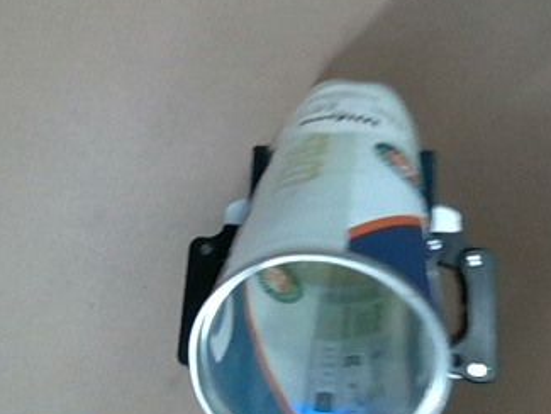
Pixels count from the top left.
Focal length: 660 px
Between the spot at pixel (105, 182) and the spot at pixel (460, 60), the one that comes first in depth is the spot at pixel (460, 60).
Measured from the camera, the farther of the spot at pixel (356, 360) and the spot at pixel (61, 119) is the spot at pixel (61, 119).
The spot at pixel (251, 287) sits 23.6 centimeters from the camera.
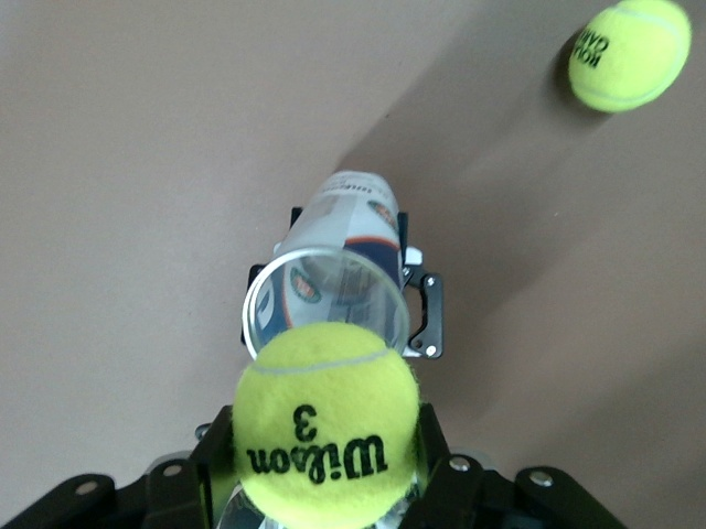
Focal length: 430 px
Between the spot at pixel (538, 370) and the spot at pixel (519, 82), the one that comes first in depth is the spot at pixel (519, 82).
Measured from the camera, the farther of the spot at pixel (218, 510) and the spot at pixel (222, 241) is the spot at pixel (222, 241).
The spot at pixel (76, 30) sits 33.3 centimeters from the camera.
